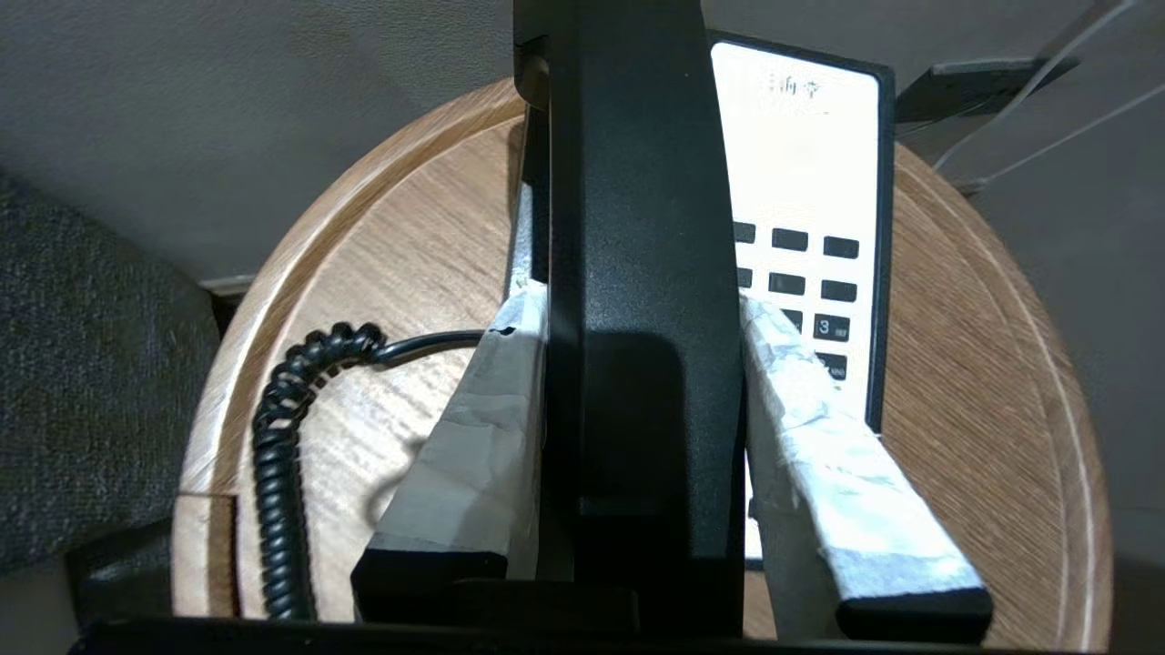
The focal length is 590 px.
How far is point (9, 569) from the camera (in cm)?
33.7
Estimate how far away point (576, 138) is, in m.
0.102
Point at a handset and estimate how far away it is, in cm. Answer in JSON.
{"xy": [638, 226], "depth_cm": 9.8}
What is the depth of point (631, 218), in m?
0.099
